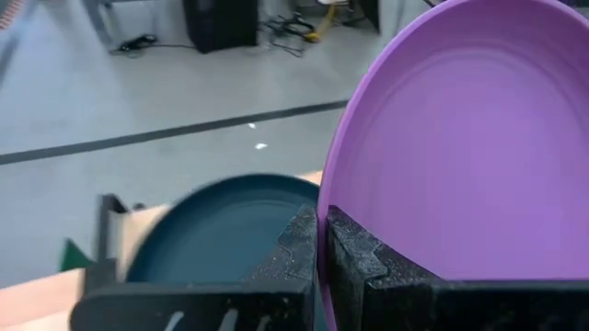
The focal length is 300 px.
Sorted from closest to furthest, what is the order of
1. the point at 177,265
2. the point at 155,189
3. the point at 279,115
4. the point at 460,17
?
the point at 460,17, the point at 177,265, the point at 155,189, the point at 279,115

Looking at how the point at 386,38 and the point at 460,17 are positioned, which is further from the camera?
the point at 386,38

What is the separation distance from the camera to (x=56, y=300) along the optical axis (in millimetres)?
356

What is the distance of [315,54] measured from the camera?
2.311m

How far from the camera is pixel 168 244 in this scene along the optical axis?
9.22 inches

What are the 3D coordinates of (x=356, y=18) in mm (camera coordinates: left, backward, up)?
(-544, -2696, 1359)

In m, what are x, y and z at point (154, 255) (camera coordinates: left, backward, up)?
(0.109, -0.227, -0.067)

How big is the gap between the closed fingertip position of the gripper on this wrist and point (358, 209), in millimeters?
18

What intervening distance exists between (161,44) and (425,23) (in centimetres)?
253.4

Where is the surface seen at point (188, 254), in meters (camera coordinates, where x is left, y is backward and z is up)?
(0.086, -0.236, -0.069)

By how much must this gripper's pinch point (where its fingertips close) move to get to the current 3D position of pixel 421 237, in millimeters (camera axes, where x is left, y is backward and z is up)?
(-45, -20, -11)

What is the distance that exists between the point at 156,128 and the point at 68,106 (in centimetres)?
58.5

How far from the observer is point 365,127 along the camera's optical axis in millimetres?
119

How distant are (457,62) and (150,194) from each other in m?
1.533

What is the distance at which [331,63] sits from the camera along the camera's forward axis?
2.248 metres

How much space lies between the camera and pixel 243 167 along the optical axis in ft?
5.172

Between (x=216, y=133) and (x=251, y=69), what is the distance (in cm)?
66.6

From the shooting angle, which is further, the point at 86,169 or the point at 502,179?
the point at 86,169

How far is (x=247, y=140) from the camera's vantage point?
1705mm

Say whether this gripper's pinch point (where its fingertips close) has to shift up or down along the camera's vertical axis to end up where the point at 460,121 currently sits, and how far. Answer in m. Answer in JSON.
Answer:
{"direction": "up", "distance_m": 0.040}

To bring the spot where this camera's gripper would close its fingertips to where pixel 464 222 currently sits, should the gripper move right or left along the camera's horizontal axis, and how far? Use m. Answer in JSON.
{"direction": "right", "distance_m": 0.066}

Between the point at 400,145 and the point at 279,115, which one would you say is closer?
the point at 400,145

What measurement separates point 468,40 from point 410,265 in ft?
0.370

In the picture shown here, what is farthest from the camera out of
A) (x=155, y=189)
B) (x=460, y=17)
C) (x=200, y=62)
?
(x=200, y=62)

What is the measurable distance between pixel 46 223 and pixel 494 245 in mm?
1688

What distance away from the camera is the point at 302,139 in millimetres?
1733

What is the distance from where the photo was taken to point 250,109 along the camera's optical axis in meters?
1.865
